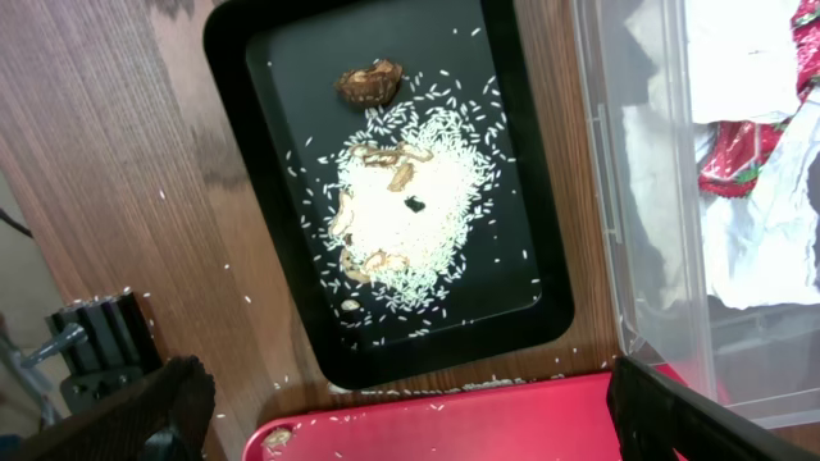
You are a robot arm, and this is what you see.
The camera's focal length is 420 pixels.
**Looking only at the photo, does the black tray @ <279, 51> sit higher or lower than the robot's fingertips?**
Higher

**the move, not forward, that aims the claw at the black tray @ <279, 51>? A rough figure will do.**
Left: 0.09 meters and up: 0.06 meters

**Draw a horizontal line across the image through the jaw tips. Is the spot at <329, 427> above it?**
No

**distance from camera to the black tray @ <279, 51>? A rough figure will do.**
0.28 meters

